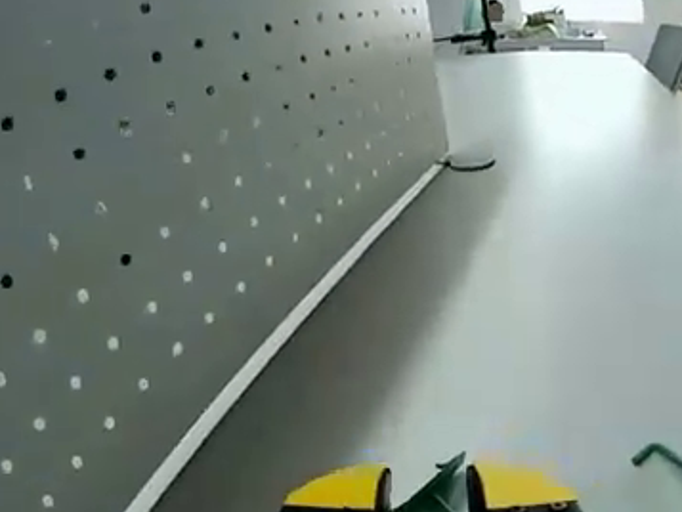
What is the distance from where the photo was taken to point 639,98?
561mm

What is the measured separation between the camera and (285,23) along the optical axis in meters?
0.217

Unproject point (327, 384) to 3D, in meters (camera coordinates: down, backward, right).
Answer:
(0.067, -0.207, -0.009)

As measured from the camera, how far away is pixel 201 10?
0.169 meters

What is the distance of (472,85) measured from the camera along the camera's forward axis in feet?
2.891

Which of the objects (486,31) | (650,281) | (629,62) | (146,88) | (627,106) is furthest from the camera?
(486,31)

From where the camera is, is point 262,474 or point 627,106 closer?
point 262,474

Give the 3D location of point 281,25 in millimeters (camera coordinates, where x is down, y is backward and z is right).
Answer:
(-137, -215, -42)

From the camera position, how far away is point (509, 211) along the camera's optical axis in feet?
1.018

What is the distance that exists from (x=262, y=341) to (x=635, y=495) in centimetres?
20.7

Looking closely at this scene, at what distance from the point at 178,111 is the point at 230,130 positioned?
0.110 feet

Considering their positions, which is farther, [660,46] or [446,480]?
[660,46]

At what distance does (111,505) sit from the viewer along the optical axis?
145 millimetres

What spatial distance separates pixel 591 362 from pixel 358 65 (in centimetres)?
25.5

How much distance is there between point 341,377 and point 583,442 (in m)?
0.126

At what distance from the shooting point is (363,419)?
182 millimetres

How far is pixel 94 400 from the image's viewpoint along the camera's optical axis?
146 mm

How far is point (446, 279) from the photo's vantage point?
25.7cm

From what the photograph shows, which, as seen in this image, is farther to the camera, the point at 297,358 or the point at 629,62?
the point at 629,62

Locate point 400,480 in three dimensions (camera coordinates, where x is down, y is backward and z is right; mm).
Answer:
(93, -148, 21)

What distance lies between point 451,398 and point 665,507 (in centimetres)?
11.1

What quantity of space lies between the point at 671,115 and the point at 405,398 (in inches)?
24.56

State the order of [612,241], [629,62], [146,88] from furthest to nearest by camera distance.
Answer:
[629,62]
[612,241]
[146,88]
